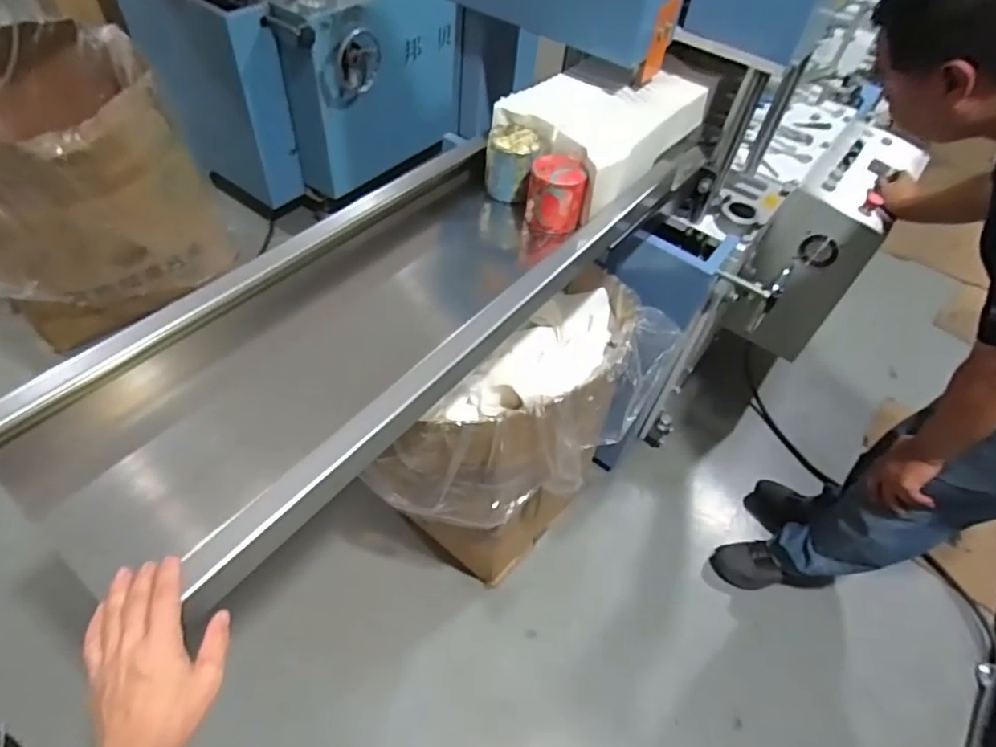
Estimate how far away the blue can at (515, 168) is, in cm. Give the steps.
Endpoints: (512, 123), (512, 204)
Real size ≈ 13.3 cm
Apparent size = 204 - 123 = 81 px
Focal length ≈ 570 px
Distance from the camera = focal length × real size / apparent size = 570 × 13.3 / 81 = 93.6 cm
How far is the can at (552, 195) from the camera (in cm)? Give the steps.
Endpoints: (556, 153), (556, 236)
Real size ≈ 13.0 cm
Apparent size = 236 - 153 = 83 px
Distance from the camera = focal length × real size / apparent size = 570 × 13.0 / 83 = 89.3 cm
